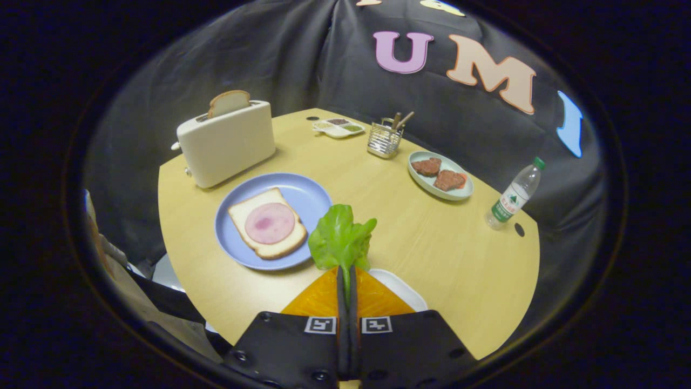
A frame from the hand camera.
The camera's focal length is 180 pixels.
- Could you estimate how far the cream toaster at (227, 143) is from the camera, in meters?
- 0.280 m
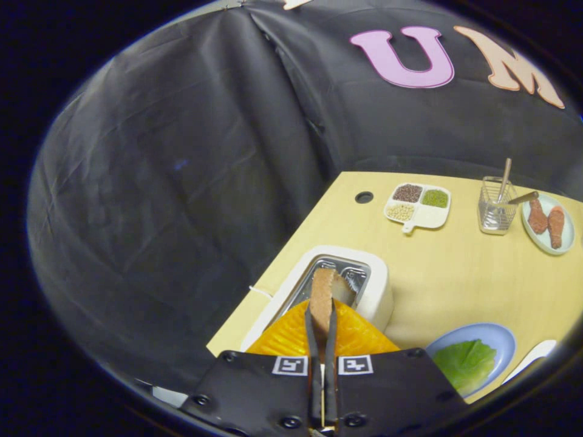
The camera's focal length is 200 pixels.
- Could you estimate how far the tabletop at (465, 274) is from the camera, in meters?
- 0.248 m
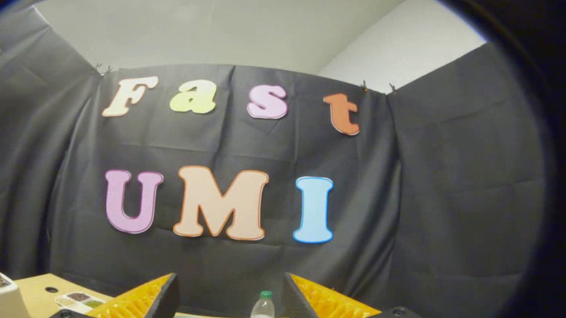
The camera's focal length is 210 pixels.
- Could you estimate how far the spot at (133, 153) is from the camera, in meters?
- 0.836 m
